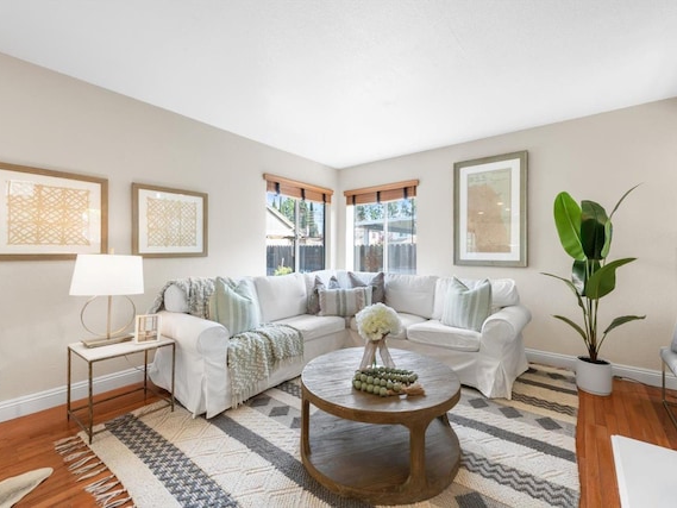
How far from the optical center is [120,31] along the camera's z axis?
206 cm

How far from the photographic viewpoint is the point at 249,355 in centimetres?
255

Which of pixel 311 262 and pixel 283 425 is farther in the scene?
pixel 311 262

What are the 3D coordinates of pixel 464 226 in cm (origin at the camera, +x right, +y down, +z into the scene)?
(146, -31, 377)

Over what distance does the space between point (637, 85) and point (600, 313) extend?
1929mm

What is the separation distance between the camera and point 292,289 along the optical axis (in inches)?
141

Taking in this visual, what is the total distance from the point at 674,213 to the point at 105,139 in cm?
470

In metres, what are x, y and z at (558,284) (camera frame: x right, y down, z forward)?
(2.17, 0.31, 3.18)

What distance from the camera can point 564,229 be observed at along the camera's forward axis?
8.75 ft

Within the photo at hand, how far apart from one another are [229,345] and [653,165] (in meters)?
3.79

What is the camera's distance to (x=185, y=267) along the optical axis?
10.7ft

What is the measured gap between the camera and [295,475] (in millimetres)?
1733

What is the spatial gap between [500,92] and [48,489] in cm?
379

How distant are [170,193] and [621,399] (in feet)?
13.6

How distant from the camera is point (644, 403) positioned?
2.38m

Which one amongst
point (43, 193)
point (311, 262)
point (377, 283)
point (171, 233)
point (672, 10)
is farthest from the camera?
point (311, 262)

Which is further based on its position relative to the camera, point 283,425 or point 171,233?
point 171,233

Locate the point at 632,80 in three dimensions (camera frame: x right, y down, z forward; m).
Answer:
(2.22, -1.31, 2.41)

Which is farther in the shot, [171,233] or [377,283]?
[377,283]

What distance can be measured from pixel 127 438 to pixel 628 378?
3.91 m

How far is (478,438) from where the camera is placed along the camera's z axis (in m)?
2.01

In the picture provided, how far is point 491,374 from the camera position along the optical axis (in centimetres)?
253

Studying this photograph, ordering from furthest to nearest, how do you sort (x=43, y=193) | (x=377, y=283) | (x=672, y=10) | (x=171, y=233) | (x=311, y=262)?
(x=311, y=262) → (x=377, y=283) → (x=171, y=233) → (x=43, y=193) → (x=672, y=10)
